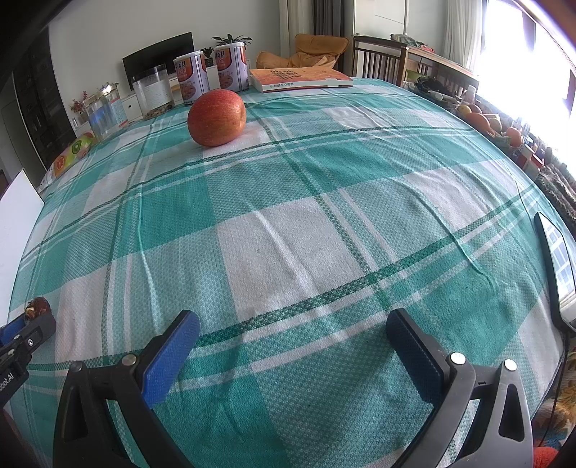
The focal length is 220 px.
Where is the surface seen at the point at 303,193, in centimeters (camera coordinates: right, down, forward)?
(0.9, -4.2, 16.8)

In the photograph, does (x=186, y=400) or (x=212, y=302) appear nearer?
(x=186, y=400)

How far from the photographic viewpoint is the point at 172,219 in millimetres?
157

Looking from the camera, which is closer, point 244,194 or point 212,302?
point 212,302

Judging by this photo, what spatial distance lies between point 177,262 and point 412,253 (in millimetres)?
155

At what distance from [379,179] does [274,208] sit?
96 mm

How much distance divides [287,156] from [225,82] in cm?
33.3

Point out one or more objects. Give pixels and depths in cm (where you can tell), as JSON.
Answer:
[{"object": "phone-like slab", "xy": [556, 266]}, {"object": "red-orange round apple", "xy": [217, 117], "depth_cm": 18.4}]

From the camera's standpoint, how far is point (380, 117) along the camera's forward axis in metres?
0.269

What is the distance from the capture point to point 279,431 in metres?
0.076

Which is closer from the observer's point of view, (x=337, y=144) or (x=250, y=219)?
(x=250, y=219)

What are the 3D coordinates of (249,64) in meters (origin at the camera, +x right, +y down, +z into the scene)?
(-0.489, -2.123, 1.882)

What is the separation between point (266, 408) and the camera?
8.3 centimetres

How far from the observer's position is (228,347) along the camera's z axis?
0.333 ft

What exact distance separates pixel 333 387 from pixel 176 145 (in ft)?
0.975

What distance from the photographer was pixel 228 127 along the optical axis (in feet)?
0.646

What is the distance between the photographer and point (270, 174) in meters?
0.185

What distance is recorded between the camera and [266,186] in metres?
0.175
